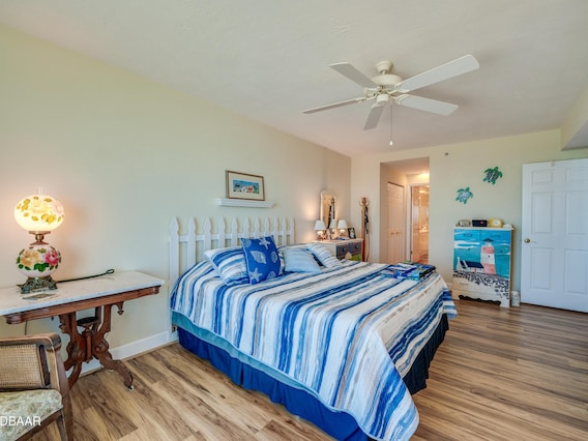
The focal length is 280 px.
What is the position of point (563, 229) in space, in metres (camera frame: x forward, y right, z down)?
(3.80, 3.58, 0.12)

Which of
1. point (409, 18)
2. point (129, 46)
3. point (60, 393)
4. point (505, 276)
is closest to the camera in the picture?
point (60, 393)

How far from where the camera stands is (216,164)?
313 cm

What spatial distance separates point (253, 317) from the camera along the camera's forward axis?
6.44 feet

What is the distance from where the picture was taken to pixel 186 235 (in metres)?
2.85

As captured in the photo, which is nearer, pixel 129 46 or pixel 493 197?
pixel 129 46

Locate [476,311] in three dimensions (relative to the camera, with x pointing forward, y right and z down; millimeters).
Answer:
(3833, 2456, 1221)

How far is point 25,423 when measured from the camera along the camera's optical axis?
1140mm

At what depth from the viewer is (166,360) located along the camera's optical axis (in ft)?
8.03

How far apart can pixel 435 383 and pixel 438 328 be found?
49cm

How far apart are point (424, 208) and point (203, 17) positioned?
7.72 m

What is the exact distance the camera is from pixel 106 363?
79.6 inches

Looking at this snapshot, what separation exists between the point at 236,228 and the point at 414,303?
2.06m

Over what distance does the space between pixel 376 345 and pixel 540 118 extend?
3.76 m

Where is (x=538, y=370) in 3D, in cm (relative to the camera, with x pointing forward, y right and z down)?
(235, 201, 123)

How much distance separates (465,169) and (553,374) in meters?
3.18

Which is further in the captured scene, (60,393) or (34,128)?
(34,128)

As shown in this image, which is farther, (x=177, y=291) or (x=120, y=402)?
(x=177, y=291)

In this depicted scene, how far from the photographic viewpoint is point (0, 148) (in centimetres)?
185

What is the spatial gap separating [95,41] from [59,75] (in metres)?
0.39

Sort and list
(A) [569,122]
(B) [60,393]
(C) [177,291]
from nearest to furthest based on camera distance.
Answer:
(B) [60,393], (C) [177,291], (A) [569,122]

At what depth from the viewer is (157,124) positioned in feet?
8.65

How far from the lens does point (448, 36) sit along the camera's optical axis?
75.1 inches
